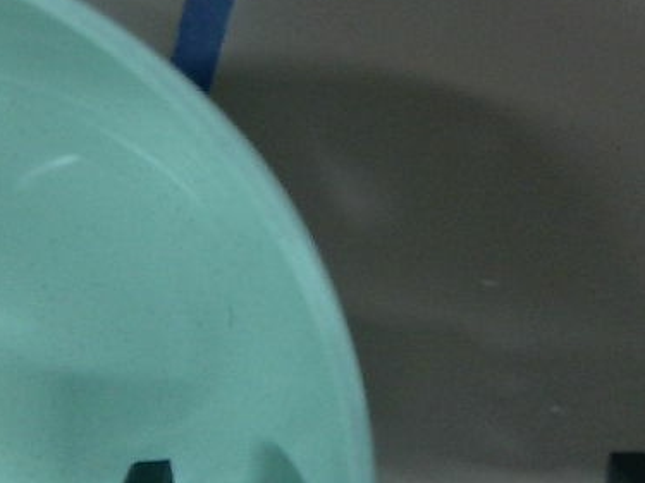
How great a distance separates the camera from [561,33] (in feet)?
0.504

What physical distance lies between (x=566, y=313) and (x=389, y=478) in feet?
0.172

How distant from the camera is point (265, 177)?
0.164 metres

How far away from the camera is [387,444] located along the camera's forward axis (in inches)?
6.91

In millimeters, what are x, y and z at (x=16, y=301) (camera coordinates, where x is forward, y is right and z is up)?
(170, -65, -13)

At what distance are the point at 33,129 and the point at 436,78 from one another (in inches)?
3.22

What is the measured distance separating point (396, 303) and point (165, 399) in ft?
0.173

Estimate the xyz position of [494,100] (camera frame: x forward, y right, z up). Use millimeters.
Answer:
(158, 34, 28)

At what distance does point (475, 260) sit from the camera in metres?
0.165

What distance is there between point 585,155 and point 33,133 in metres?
0.111

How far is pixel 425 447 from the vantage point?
6.88 inches

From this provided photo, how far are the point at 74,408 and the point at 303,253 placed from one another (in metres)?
0.060

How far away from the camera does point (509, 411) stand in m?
0.171

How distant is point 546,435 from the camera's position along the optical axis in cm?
17.1

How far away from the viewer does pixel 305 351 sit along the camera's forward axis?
0.529 ft

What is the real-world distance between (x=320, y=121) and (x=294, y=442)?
6.4 cm

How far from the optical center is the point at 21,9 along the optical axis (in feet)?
0.480

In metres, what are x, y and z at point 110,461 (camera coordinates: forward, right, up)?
(0.174, -0.045, -0.047)
